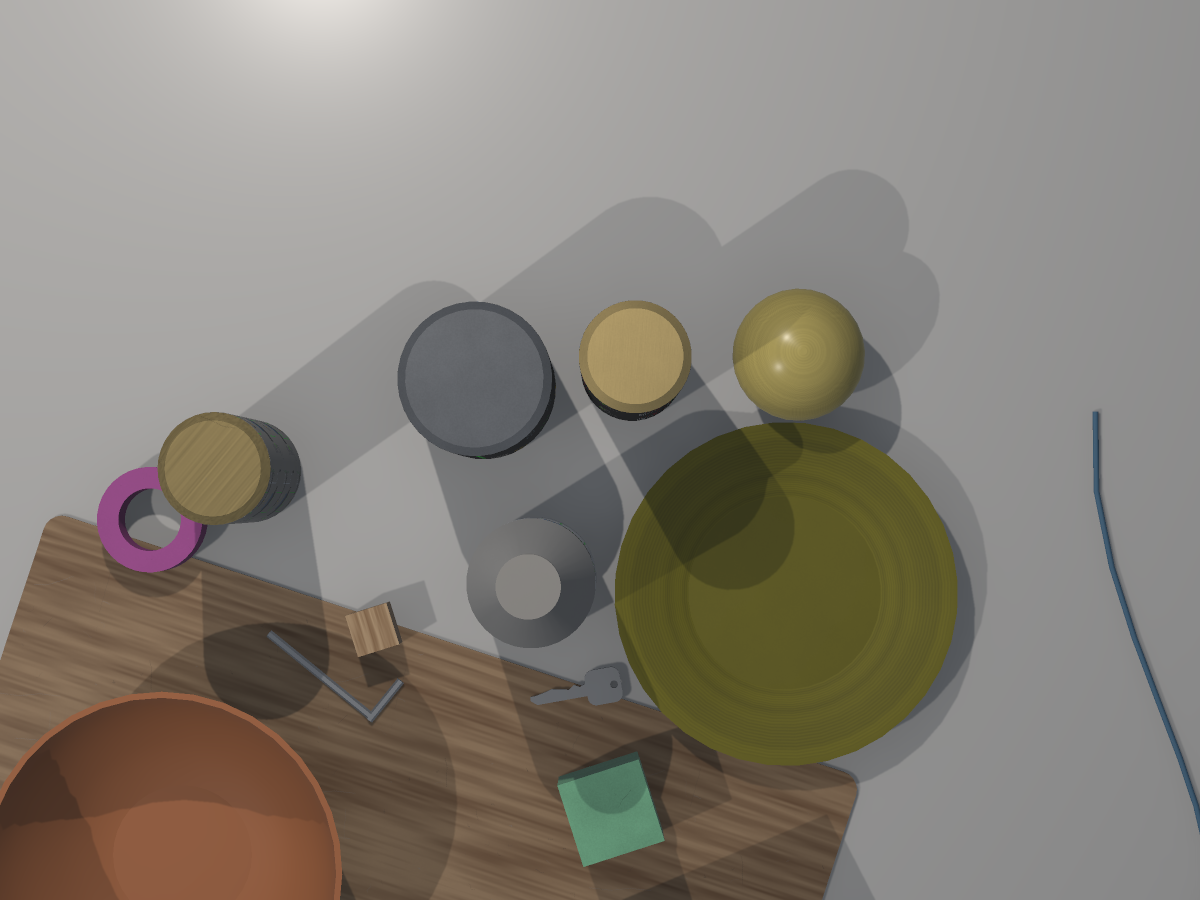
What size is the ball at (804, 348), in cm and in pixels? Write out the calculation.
Real size: about 6.5 cm
Edge pixels: (752, 401), (844, 308)
Size in pixels = sqrt((844 - 752)^2 + (401 - 308)^2) = 131 px
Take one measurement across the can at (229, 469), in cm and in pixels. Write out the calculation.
Real size: about 5.1 cm
Edge pixels: (229, 414), (229, 523)
Size in pixels = 523 - 414 = 109 px
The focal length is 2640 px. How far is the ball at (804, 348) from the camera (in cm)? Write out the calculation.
Depth = focal length * real size / size in pixels = 2640 * 6.5 / 131 = 131.0 cm
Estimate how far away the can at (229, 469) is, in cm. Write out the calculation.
Depth = focal length * real size / size in pixels = 2640 * 5.1 / 109 = 123.5 cm
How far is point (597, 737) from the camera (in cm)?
136.3
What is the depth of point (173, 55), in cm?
137.2
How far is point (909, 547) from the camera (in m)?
1.353
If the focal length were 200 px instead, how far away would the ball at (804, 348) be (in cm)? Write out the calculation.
Depth = focal length * real size / size in pixels = 200 * 6.5 / 131 = 9.9 cm
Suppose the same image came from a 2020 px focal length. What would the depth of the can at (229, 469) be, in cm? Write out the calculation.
Depth = focal length * real size / size in pixels = 2020 * 5.1 / 109 = 94.5 cm
